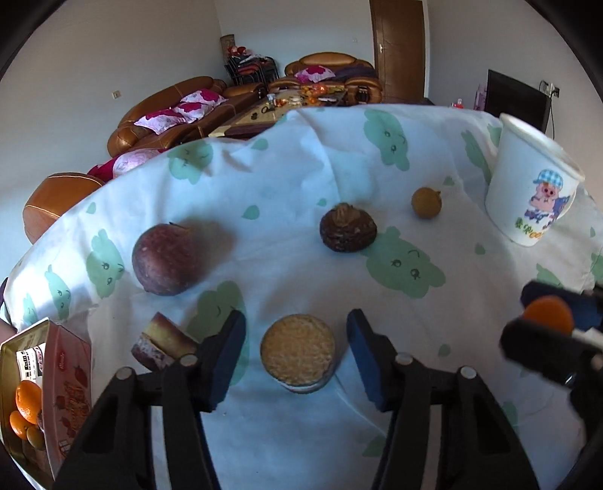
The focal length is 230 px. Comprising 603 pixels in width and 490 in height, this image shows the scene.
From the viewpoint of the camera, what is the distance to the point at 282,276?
5.99 inches

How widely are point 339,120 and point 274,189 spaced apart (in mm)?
88

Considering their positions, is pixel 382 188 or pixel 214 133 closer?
pixel 382 188

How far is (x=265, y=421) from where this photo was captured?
0.315 ft

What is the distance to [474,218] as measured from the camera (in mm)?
161

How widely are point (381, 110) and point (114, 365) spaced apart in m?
0.310

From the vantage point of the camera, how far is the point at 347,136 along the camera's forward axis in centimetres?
17.2

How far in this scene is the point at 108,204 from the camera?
0.152 meters

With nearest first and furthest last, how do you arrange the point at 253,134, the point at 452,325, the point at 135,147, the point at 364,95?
the point at 452,325 → the point at 253,134 → the point at 135,147 → the point at 364,95

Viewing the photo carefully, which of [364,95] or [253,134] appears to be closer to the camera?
[253,134]

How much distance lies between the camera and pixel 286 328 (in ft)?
0.328

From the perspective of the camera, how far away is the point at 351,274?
145mm

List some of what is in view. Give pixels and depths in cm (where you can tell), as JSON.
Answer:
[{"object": "purple fruit", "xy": [168, 260], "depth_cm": 12.7}, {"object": "halved fruit", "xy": [298, 349], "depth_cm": 9.3}, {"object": "dark brown fruit", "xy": [348, 230], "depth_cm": 14.5}, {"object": "box", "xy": [66, 377]}, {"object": "small tan fruit", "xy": [426, 202], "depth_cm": 15.7}]

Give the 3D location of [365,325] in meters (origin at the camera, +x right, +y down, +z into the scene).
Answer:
(0.031, 0.030, 0.096)

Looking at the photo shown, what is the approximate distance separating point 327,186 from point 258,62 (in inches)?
153.20

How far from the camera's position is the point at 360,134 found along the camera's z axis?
0.173 meters

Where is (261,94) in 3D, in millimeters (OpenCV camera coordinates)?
(-475, -2318, 2647)
